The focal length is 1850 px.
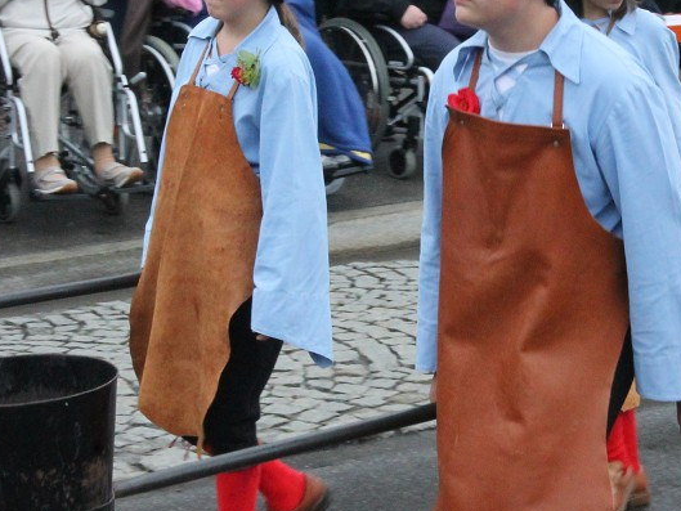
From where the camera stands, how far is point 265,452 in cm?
412

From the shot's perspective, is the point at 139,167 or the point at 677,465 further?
the point at 139,167

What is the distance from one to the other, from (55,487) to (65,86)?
530 centimetres

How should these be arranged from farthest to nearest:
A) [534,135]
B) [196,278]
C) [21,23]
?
1. [21,23]
2. [196,278]
3. [534,135]

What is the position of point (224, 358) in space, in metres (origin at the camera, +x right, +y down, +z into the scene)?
(-0.29, 0.26, 4.72)

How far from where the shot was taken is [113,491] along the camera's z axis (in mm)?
3835

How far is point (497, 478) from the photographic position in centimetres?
372

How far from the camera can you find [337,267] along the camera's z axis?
8.40 meters

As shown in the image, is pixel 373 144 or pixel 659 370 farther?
pixel 373 144

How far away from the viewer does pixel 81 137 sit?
899 cm

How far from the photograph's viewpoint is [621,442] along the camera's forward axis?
550 cm

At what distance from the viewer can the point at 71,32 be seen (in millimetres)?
8650

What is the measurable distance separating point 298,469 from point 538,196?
8.99 feet

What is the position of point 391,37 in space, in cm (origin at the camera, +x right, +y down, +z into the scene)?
(27, -113, 958)

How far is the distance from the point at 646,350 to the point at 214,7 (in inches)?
63.9

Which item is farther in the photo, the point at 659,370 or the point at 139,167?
the point at 139,167

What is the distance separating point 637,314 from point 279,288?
3.83 feet

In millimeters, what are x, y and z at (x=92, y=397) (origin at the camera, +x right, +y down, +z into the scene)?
(-476, 272, 3606)

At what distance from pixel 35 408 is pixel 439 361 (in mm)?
856

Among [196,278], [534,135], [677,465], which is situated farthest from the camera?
[677,465]

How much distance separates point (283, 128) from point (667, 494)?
195 centimetres

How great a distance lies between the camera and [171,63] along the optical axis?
903 cm

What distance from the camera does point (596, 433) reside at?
3696mm
